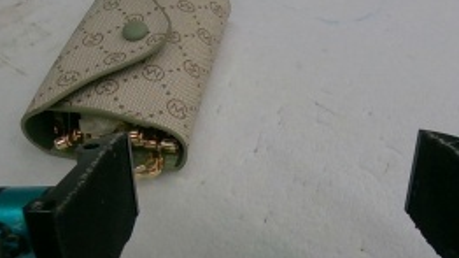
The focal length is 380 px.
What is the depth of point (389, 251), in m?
0.142
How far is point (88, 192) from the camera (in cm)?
8.0
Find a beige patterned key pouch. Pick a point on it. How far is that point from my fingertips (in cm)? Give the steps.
Where the fingertips would meet: pixel (271, 197), depth ≈ 11.2 cm
Beige patterned key pouch: pixel (125, 83), depth ≈ 14.2 cm
Forward = object depth - fingertip depth = 14.2 - 11.2 = 3.0 cm
Right of the fingertips ≈ -5.2 cm
Down from the fingertips ≈ -4.1 cm
Distance = √(forward² + right² + down²) = √(3.0² + (-5.2)² + (-4.1)²) = 7.3 cm
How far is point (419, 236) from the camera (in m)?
0.147
